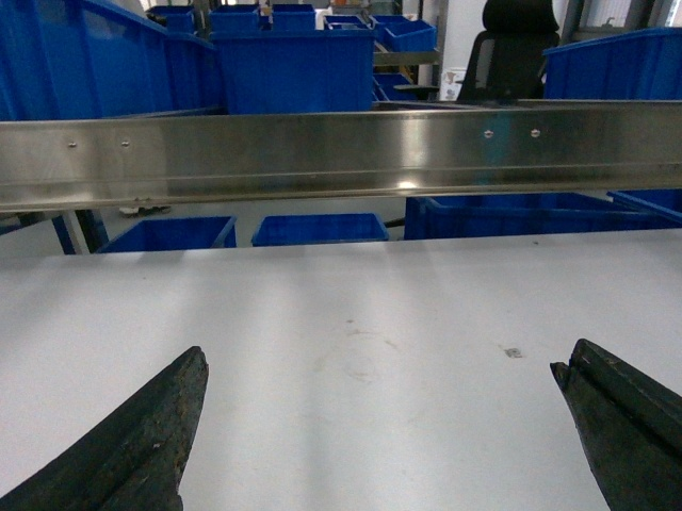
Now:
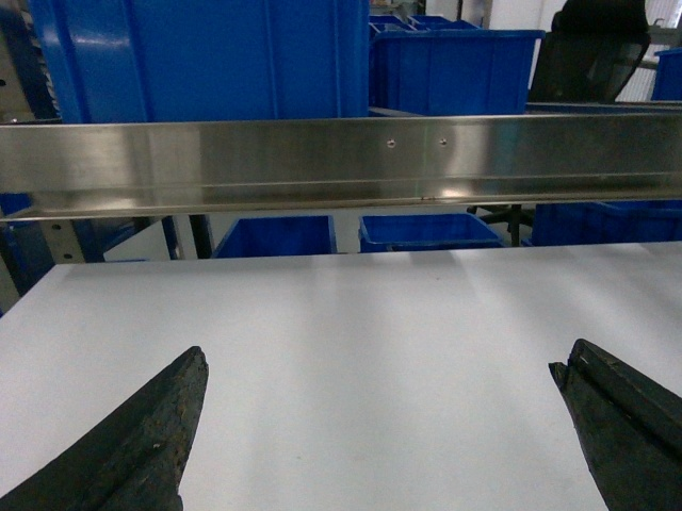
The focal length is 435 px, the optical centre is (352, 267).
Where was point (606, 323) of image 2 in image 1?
[506, 323]
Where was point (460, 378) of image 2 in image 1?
[338, 378]
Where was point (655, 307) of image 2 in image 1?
[561, 307]
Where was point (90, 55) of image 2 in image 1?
out of view
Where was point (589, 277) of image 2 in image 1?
[504, 277]
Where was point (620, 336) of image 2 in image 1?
[516, 337]
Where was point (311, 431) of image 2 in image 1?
hidden
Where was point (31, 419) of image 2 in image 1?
out of view
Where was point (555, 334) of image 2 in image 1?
[450, 335]
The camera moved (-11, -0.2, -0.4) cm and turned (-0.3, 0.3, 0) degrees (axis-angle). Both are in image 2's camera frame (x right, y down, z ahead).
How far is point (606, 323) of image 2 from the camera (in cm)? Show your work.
Match in image 1: (506, 323)
Lens distortion: small
Corrected for the turn = (506, 323) rotated by (0.3, -0.3, 0) degrees = (503, 321)
Disparity in x = 503 - 606 = -103 px
Pixels from centre = 503 - 352 = 151 px
Depth = (focal length * move right - pixels from centre * move ahead) / disparity = (435 * (-11) - 151 * (-0.4)) / (-103) = (-4785 - (-60.4)) / (-103) = -4724.6 / (-103) = 45.9 cm
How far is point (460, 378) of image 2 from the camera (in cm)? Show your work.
Match in image 1: (338, 378)
Lens distortion: small
Corrected for the turn = (338, 378) rotated by (0.3, -0.3, 0) degrees = (336, 376)
Disparity in x = 336 - 460 = -124 px
Pixels from centre = 336 - 352 = -16 px
Depth = (focal length * move right - pixels from centre * move ahead) / disparity = (435 * (-11) - (-16) * (-0.4)) / (-124) = (-4785 - 6.4) / (-124) = -4791.4 / (-124) = 38.6 cm
